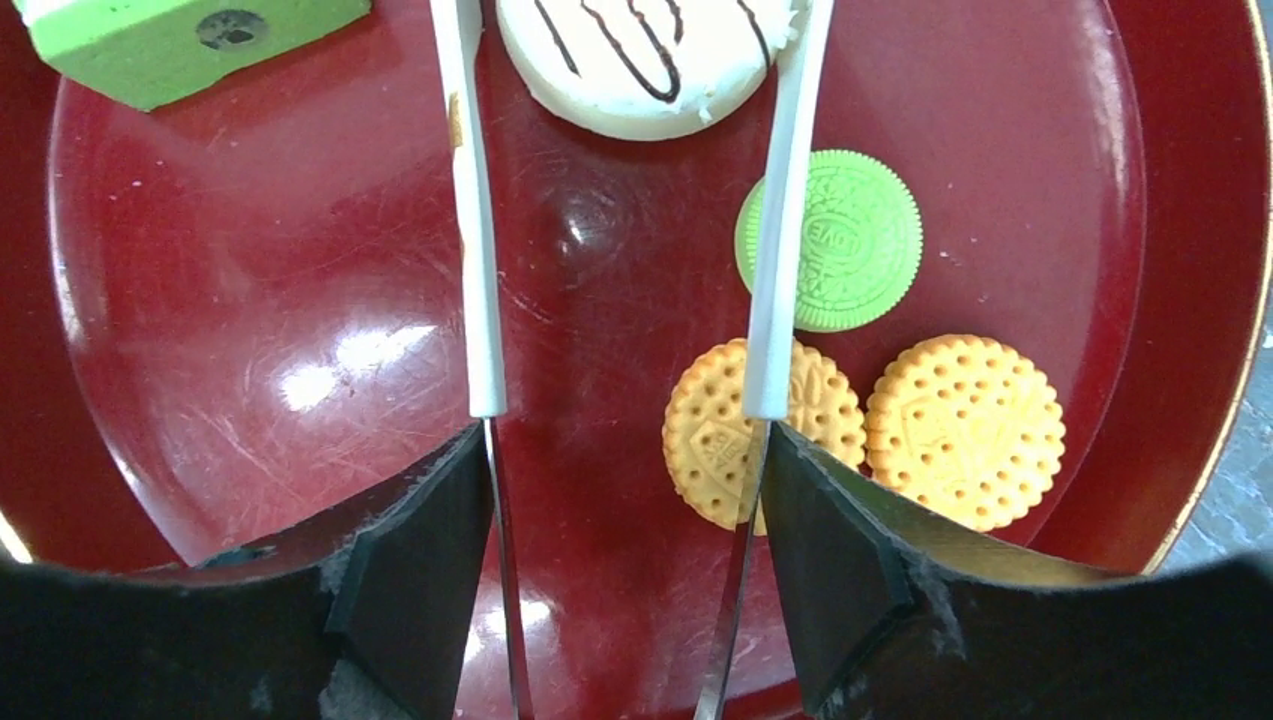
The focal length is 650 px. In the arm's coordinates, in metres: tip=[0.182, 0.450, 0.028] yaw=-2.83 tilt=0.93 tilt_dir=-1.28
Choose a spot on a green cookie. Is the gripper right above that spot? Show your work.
Green cookie: pixel (829, 242)
Going straight down, the gripper lands at: (624, 430)
Gap right in the picture: about 0.049 m
Gap up in the picture: about 0.046 m
Picture right, in the arm's axes = (cos(yaw), sin(yaw)) = (cos(-2.83), sin(-2.83)) = (-0.952, -0.307)
Picture up, in the arm's axes = (-sin(yaw), cos(yaw)) = (0.307, -0.952)
Move = gap right * picture right + gap up * picture up = 0.049 * (-0.952, -0.307) + 0.046 * (0.307, -0.952) = (-0.033, -0.059) m
New position = tip + move = (0.182, 0.450) + (-0.033, -0.059) = (0.149, 0.391) m
Distance to move = sqrt((-0.033)^2 + (-0.059)^2) = 0.068 m
Lined up (within 0.02 m)? 0.068 >= 0.02, so no
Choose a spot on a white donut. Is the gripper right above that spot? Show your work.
White donut: pixel (646, 45)
Going straight down, the gripper lands at: (624, 430)
Gap right in the picture: about 0.003 m
Gap up in the picture: about 0.083 m
Picture right, in the arm's axes = (cos(yaw), sin(yaw)) = (cos(-2.83), sin(-2.83)) = (-0.952, -0.307)
Picture up, in the arm's axes = (-sin(yaw), cos(yaw)) = (0.307, -0.952)
Move = gap right * picture right + gap up * picture up = 0.003 * (-0.952, -0.307) + 0.083 * (0.307, -0.952) = (0.023, -0.080) m
New position = tip + move = (0.182, 0.450) + (0.023, -0.080) = (0.205, 0.370) m
Distance to move = sqrt(0.023^2 + (-0.080)^2) = 0.083 m
Lined up (within 0.02 m)? 0.083 >= 0.02, so no
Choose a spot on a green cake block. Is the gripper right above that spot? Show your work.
Green cake block: pixel (165, 30)
Going straight down, the gripper lands at: (624, 430)
Gap right in the picture: about -0.100 m
Gap up in the picture: about 0.087 m
Picture right, in the arm's axes = (cos(yaw), sin(yaw)) = (cos(-2.83), sin(-2.83)) = (-0.952, -0.307)
Picture up, in the arm's axes = (-sin(yaw), cos(yaw)) = (0.307, -0.952)
Move = gap right * picture right + gap up * picture up = -0.100 * (-0.952, -0.307) + 0.087 * (0.307, -0.952) = (0.122, -0.052) m
New position = tip + move = (0.182, 0.450) + (0.122, -0.052) = (0.304, 0.398) m
Distance to move = sqrt(0.122^2 + (-0.052)^2) = 0.133 m
Lined up (within 0.02 m)? 0.133 >= 0.02, so no
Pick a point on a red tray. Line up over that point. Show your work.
Red tray: pixel (227, 377)
Going straight down, the gripper lands at: (624, 430)
Gap right in the picture: about -0.101 m
Gap up in the picture: about 0.013 m
Picture right, in the arm's axes = (cos(yaw), sin(yaw)) = (cos(-2.83), sin(-2.83)) = (-0.952, -0.307)
Picture up, in the arm's axes = (-sin(yaw), cos(yaw)) = (0.307, -0.952)
Move = gap right * picture right + gap up * picture up = -0.101 * (-0.952, -0.307) + 0.013 * (0.307, -0.952) = (0.100, 0.019) m
New position = tip + move = (0.182, 0.450) + (0.100, 0.019) = (0.282, 0.469) m
Distance to move = sqrt(0.100^2 + 0.019^2) = 0.102 m
Lined up already (within 0.02 m)? 0.102 >= 0.02, so no
